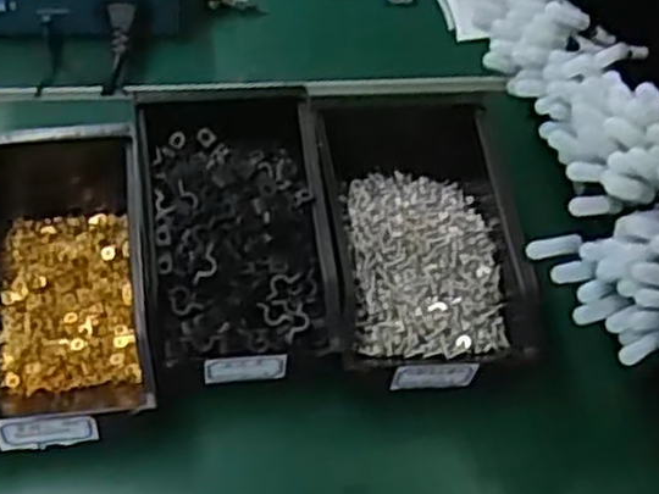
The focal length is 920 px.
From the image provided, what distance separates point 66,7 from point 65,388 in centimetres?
30.9

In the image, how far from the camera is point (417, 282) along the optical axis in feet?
1.70

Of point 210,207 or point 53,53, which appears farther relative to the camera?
point 53,53

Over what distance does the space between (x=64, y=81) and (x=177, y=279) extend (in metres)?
0.24

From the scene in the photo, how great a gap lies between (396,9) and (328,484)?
40.8cm

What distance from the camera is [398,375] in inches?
19.51

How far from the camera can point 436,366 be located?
1.624ft

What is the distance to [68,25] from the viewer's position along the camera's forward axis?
0.67 m

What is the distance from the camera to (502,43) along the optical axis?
1.803 ft

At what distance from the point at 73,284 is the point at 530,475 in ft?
0.92

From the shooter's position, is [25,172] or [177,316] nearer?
[177,316]

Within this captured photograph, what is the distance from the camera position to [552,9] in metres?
0.54

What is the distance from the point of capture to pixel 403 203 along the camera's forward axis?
1.827ft

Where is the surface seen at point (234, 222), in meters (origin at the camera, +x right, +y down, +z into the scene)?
(-0.053, -0.013, 0.507)

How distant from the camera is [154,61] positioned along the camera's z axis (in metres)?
0.68

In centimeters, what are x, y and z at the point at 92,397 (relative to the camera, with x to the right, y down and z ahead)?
(-13.2, 8.3, 49.5)

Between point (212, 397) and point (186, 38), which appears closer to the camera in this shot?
point (212, 397)

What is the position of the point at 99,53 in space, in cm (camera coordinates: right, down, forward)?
(-16.9, -14.2, 67.2)

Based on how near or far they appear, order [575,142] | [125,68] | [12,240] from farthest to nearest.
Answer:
[125,68] → [12,240] → [575,142]

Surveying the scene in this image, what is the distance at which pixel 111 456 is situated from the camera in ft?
1.59

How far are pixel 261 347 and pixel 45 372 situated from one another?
121 millimetres

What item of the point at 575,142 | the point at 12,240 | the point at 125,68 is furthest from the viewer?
the point at 125,68

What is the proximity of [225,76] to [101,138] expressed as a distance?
142 mm
